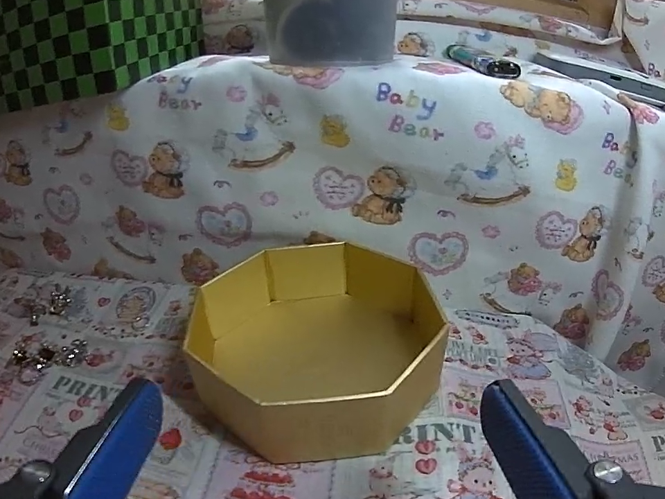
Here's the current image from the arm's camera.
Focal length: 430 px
**Question:** Ignore everything else; how wide is the yellow octagonal box?
(a) 8.4 inches
(b) 4.5 inches
**Answer:** (b)

**Question:** Depth of the yellow octagonal box from the viewer?
(a) 9.1 inches
(b) 41.0 inches
(c) 19.4 inches
(d) 86.9 inches
**Answer:** (a)

